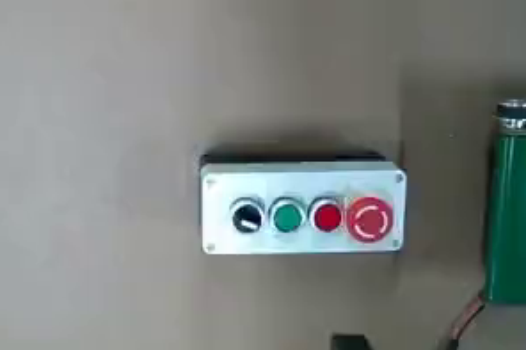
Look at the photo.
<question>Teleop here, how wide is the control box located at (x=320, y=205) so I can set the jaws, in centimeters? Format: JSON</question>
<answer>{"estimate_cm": 7.5}</answer>
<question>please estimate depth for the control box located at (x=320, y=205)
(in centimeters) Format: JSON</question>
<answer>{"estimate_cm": 56.8}</answer>
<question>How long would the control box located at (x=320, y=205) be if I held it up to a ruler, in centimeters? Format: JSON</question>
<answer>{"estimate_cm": 16.9}</answer>
